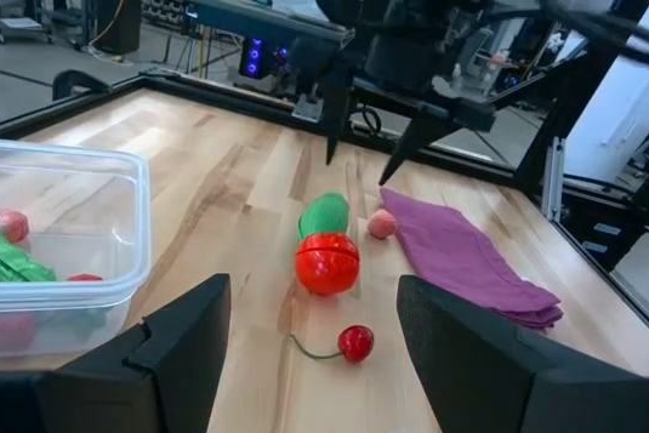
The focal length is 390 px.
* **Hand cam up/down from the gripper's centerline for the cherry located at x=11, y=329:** down
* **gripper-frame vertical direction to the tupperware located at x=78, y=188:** down
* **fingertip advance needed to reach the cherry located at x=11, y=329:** 81 millimeters
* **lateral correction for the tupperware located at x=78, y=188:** left
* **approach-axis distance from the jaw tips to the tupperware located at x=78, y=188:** 229 millimeters
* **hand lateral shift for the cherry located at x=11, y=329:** 156 millimeters to the left
